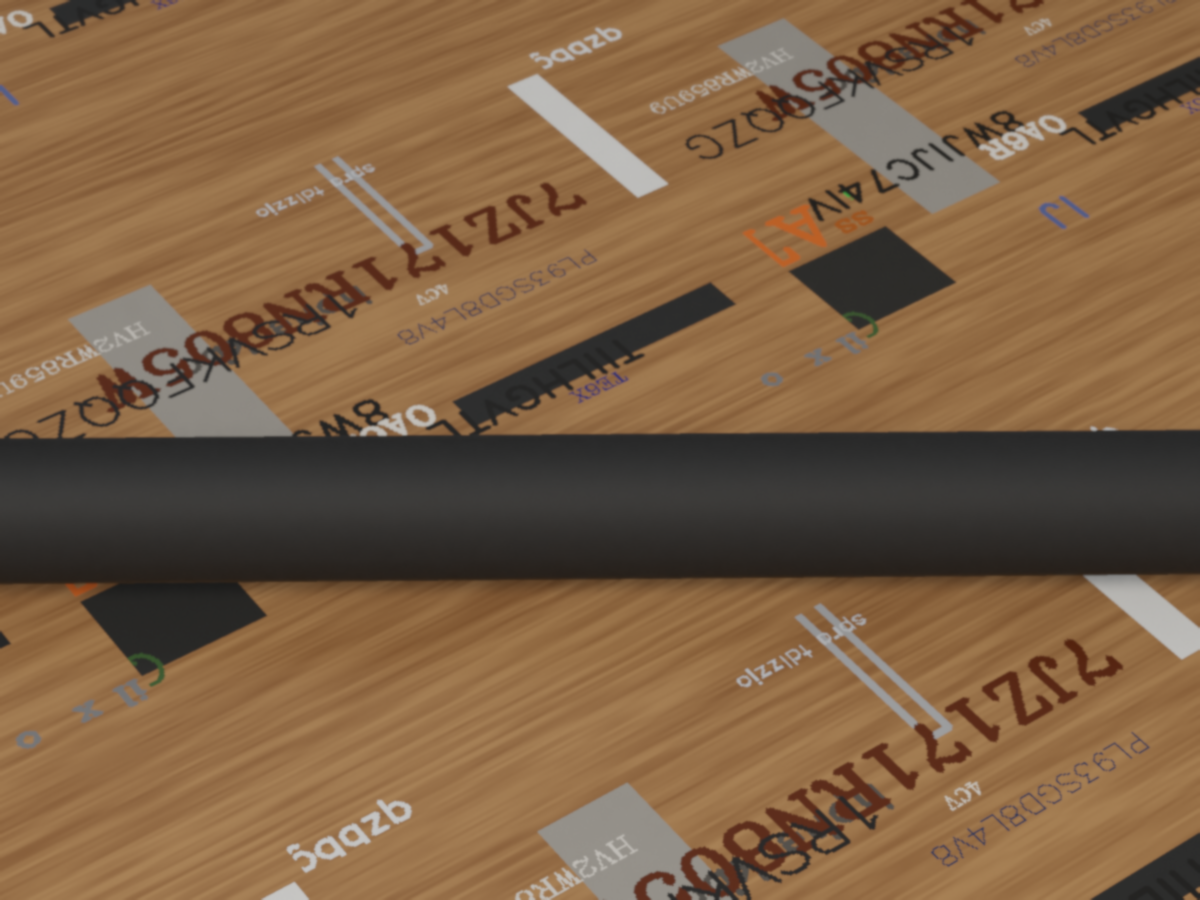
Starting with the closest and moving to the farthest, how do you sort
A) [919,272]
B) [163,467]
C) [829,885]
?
[829,885] < [163,467] < [919,272]

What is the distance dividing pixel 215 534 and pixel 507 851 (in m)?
0.075

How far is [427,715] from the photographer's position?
50.8 cm

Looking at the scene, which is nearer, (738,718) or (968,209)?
(738,718)

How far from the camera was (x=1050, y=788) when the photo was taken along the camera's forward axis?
49.8 cm

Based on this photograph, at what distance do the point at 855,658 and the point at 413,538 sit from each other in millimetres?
77

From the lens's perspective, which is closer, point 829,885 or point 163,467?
point 829,885

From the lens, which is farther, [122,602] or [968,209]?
[968,209]

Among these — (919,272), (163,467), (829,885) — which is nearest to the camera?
(829,885)

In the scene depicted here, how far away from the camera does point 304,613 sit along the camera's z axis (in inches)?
20.68

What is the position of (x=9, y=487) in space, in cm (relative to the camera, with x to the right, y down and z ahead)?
(-9.8, 0.6, 51.3)

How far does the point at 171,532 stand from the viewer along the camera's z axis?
1.682 feet

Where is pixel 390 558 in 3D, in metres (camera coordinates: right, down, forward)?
(-0.035, 0.018, 0.516)

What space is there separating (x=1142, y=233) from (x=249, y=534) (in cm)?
19.7

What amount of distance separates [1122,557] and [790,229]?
11.6cm

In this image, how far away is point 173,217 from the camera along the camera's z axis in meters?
0.605

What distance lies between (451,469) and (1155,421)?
0.136 metres

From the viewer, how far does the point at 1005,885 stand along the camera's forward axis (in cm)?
48.3

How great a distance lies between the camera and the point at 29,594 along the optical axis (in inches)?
20.79

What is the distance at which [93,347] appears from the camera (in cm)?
57.6

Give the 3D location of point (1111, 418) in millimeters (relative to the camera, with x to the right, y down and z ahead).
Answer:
(94, -6, 564)

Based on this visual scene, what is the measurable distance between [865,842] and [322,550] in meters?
0.103

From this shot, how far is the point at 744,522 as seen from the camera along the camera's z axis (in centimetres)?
51.5
